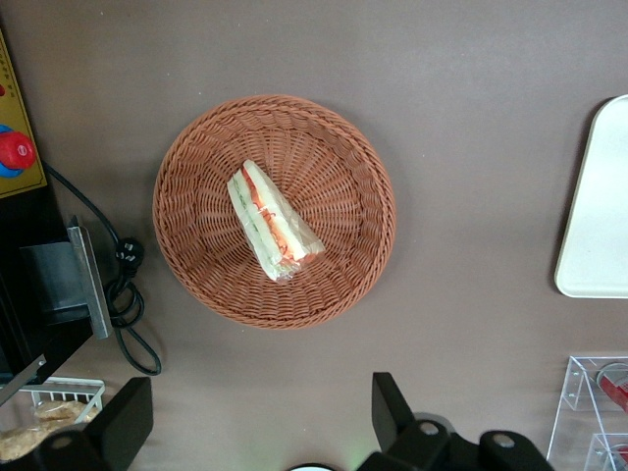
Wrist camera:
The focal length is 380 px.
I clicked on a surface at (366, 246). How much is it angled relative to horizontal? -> 60 deg.
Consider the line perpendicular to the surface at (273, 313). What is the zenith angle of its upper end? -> 57 deg.
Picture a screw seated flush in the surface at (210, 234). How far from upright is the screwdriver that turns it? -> 3 deg.
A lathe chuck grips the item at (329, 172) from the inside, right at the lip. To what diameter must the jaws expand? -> 0.272 meters.
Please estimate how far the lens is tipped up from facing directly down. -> 19 deg.
